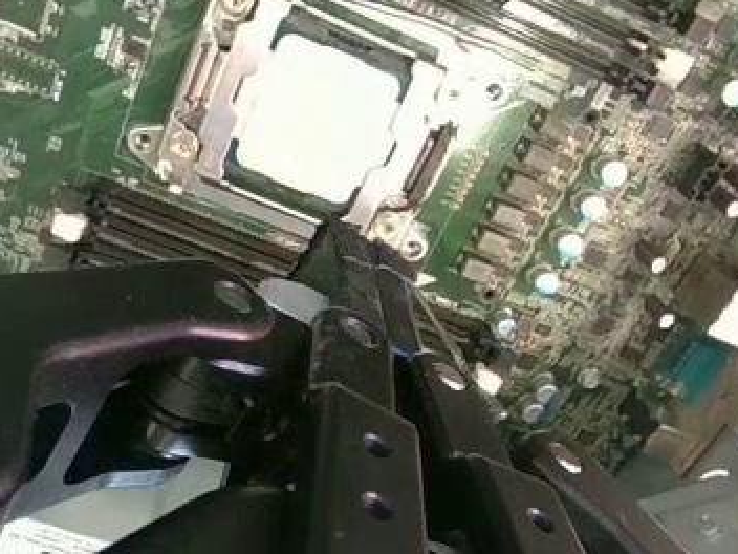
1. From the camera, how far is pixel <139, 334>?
Roughly 0.093 m from the viewpoint.
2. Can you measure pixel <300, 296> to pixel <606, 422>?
About 0.216 m, straight-line.
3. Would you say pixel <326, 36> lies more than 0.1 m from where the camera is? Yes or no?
Yes.
